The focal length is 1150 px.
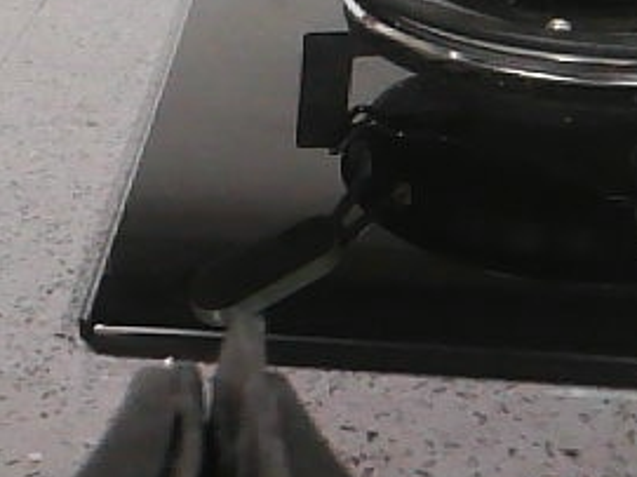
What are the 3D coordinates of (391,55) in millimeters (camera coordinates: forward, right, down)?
(403, 25, -64)

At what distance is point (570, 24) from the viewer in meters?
0.397

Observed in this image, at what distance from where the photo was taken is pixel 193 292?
264mm

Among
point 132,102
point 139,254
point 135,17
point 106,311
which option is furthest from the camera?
point 135,17

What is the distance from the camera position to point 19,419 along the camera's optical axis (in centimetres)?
22.7

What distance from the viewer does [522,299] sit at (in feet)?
0.878

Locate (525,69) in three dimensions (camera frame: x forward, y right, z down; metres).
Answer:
(0.381, 0.067, -0.055)

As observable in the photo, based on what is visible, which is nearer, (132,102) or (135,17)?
(132,102)

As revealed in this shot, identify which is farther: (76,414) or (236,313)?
(236,313)

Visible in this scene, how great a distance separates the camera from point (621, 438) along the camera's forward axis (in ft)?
0.763

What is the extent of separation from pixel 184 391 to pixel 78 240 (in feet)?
0.590

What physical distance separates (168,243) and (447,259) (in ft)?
0.224

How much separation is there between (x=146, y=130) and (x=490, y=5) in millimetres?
141

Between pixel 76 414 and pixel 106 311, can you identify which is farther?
pixel 106 311

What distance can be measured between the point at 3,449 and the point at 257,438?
131 millimetres

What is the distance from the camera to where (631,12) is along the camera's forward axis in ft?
1.314

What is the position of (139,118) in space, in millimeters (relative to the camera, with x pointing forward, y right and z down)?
(356, -56, -38)

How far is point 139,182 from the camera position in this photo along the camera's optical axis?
31.1 centimetres

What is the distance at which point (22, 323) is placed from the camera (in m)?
0.256

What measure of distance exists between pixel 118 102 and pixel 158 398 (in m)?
0.265

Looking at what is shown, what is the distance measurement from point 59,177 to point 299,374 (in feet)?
0.364

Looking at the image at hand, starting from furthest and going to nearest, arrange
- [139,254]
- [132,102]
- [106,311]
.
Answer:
[132,102] → [139,254] → [106,311]

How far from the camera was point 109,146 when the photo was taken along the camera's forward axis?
33.8 centimetres
